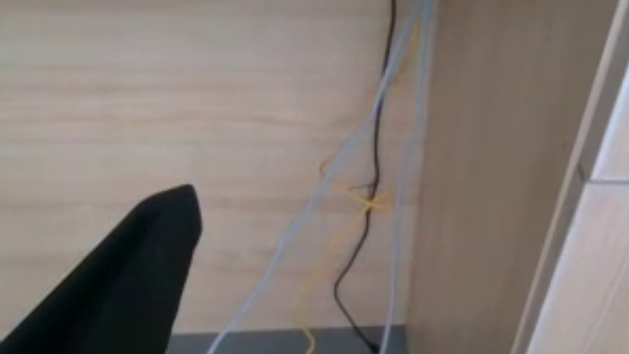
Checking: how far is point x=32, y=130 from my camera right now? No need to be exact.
0.94 m

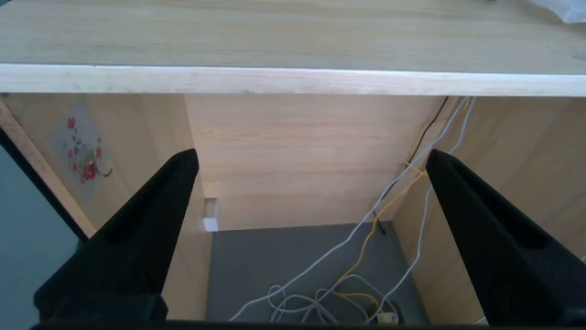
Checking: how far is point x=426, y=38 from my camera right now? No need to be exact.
0.25 m

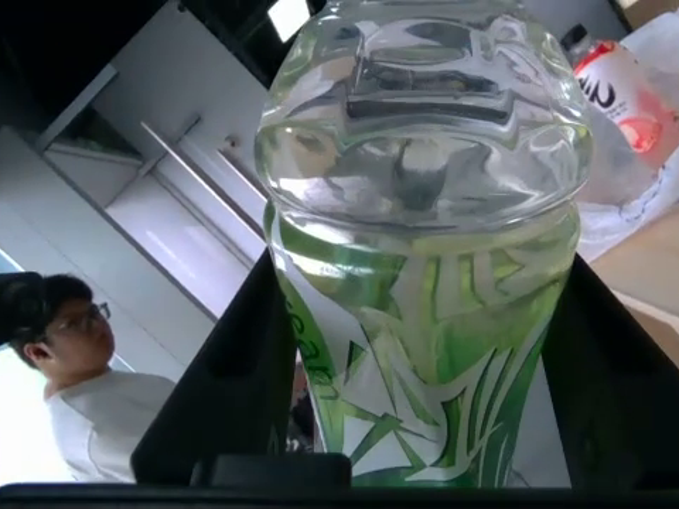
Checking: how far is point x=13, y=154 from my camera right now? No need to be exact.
2.39 m

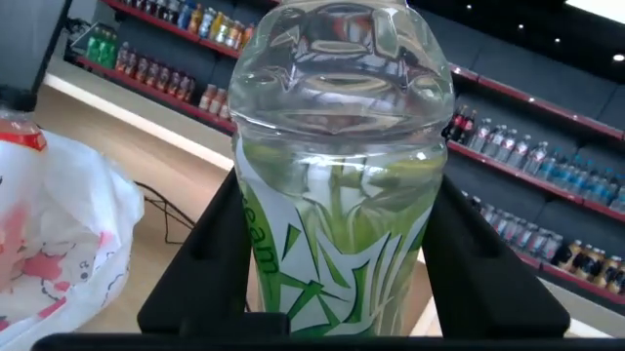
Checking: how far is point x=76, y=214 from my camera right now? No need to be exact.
0.37 m

